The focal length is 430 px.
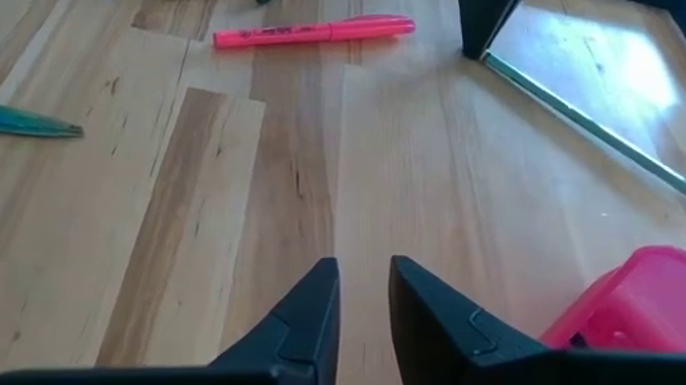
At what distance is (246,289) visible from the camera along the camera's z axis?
0.595 ft

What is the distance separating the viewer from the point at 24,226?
0.171 m

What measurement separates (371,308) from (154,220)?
10.5 cm

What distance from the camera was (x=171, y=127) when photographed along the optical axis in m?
0.218

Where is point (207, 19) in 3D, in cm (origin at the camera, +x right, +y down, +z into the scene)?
(-8.6, -11.0, 27.0)

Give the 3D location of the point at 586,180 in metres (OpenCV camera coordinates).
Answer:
(0.149, -0.007, 0.273)

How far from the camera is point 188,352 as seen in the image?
6.36 inches

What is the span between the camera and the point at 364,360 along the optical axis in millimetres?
178

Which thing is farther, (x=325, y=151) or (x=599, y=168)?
(x=599, y=168)

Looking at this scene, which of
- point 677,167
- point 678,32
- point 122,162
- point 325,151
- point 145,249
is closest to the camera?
point 145,249

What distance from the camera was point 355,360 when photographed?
0.177 meters

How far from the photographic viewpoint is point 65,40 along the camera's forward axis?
0.762 feet

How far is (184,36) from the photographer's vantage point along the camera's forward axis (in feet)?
0.843

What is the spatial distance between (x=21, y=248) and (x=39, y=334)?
3.8 centimetres

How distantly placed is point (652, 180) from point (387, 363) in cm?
22.6

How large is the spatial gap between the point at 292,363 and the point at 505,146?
0.806 ft

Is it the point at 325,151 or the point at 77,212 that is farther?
the point at 325,151

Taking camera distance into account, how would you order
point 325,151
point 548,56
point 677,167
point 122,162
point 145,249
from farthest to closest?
point 548,56
point 677,167
point 325,151
point 122,162
point 145,249

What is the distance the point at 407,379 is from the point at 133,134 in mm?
183

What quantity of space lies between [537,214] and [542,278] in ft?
0.129

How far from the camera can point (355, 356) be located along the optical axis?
17.8cm

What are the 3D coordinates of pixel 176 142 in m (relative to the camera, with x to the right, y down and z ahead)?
(-0.084, -0.025, 0.213)
